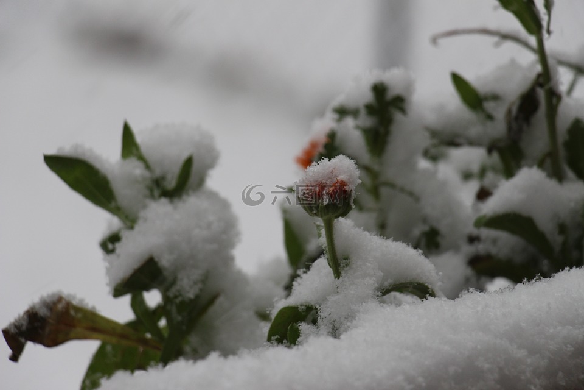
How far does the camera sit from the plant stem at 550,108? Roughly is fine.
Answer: About 12 inches
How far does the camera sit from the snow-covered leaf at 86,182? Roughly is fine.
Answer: About 11 inches
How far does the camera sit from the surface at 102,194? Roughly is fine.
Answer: About 11 inches
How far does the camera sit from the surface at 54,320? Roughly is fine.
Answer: About 9 inches
